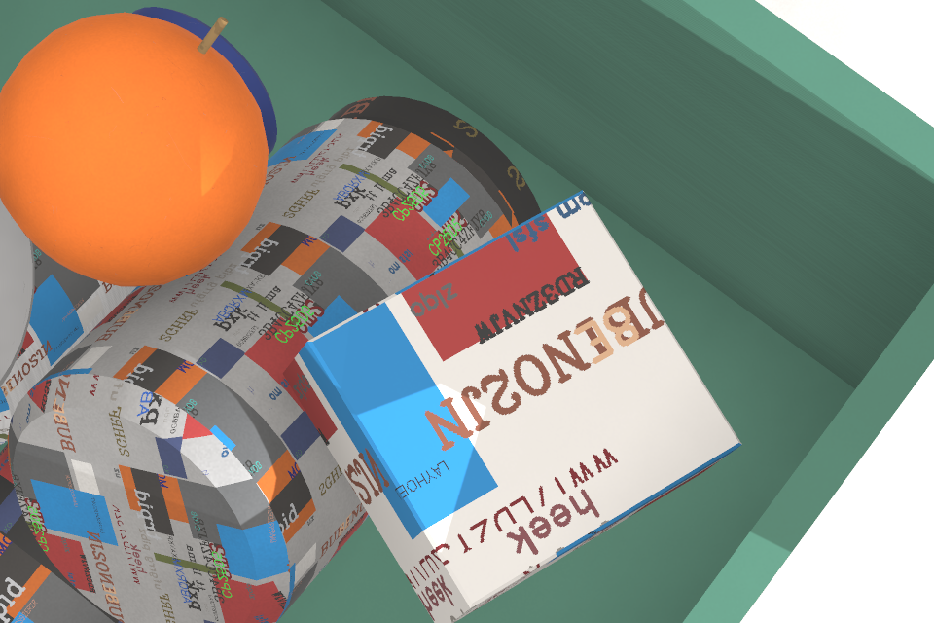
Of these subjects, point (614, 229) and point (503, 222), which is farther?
point (614, 229)

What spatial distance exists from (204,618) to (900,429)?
0.26m

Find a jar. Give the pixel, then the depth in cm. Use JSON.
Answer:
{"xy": [201, 397], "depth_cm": 75.9}

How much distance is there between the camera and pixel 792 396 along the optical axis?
94.6 centimetres

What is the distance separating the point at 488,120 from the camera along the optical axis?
96.2 cm

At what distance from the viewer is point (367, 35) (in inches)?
38.23

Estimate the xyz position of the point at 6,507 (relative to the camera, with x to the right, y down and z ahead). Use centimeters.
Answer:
(-13.0, 5.5, 87.5)

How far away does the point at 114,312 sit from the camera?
2.617 feet

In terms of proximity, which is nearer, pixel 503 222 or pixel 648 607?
pixel 503 222

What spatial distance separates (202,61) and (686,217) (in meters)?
0.19

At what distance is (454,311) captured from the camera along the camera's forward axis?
2.487 ft

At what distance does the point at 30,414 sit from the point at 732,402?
0.25 m

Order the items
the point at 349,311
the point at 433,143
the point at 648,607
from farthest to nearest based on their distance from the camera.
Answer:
the point at 648,607 → the point at 433,143 → the point at 349,311

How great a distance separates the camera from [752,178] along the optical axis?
0.83 meters

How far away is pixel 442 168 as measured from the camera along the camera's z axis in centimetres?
83.5

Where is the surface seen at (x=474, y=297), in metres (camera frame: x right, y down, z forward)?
(0.002, -0.003, 0.760)

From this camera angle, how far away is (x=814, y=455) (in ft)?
2.37

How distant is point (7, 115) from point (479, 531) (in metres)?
0.16
